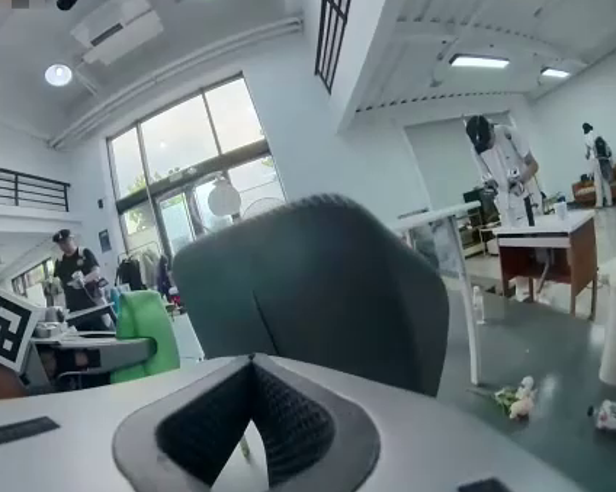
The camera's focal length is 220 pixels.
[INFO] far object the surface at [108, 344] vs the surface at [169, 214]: The surface at [169, 214]
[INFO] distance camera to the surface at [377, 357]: 25 cm
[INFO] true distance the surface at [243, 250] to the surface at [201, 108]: 482 cm
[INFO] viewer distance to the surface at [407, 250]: 24 cm
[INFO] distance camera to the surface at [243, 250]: 26 cm
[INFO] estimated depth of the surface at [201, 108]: 364 cm
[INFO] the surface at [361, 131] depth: 368 cm
